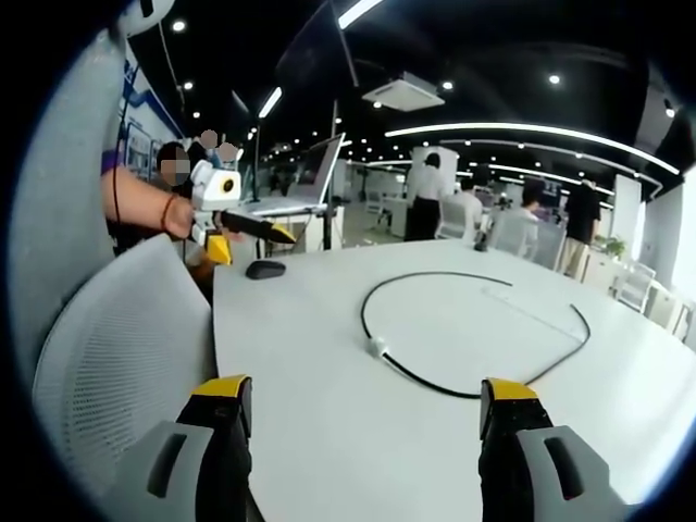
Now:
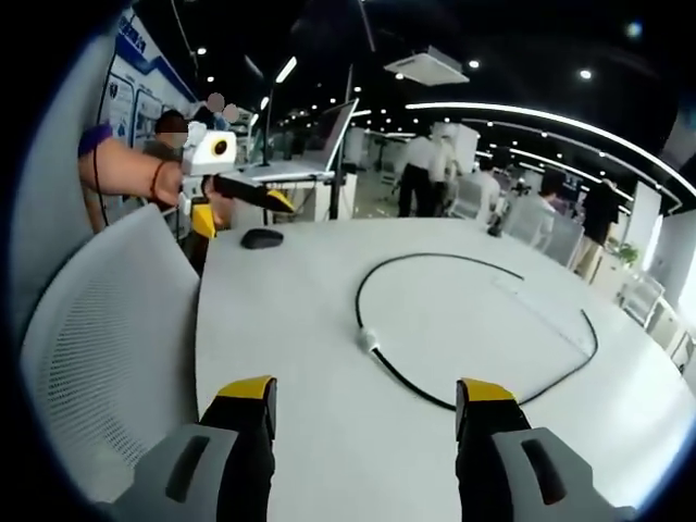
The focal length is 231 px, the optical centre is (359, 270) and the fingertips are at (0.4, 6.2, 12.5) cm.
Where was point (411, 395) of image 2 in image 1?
[424, 389]
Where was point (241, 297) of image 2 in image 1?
[255, 320]
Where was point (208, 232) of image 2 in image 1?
[224, 260]
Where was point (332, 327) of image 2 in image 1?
[340, 340]
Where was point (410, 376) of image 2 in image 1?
[420, 374]
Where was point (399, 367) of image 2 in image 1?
[408, 367]
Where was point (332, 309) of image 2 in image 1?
[339, 325]
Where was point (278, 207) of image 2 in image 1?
[283, 239]
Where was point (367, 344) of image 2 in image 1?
[377, 350]
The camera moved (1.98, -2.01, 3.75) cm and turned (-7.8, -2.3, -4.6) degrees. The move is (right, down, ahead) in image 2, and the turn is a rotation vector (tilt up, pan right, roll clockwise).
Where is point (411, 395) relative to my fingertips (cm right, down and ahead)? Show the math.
In image 1: (424, 389)
Lens distortion: significant, but it mostly cancels in the depth
Without the rotation = (424, 389) rotated by (7.8, 2.3, 4.6) degrees = (422, 358)
Disparity in y = 358 - 395 = -37 px
Pixels from centre = 358 - 270 = 88 px
Depth = (focal length · move down - pixels from centre · move ahead) / disparity = (231 · (-2.01) - 88 · 3.75) / (-37) = (-464.31 - 330) / (-37) = -794.31 / (-37) = 21.5 cm
Right of the camera ≈ 5.6 cm
Down from the camera ≈ 13.3 cm
Offset = (right, down, depth) - fingertips = (5.6, 13.3, 21.5) - (0.4, 6.2, 12.5) = (5.2, 7.1, 9.0) cm
Would closing now pinch that exact spot? no
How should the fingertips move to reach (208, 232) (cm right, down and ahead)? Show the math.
In image 1: (224, 260)
Lens distortion: too large to triangulate
Estimated depth ≈ 24.4 cm
Right of the camera ≈ -19.2 cm
Down from the camera ≈ -4.9 cm
Offset = (right, down, depth) - fingertips = (-19.2, -4.9, 24.4) - (0.4, 6.2, 12.5) = (-19.6, -11.1, 11.9) cm
Would closing now pinch that exact spot? no
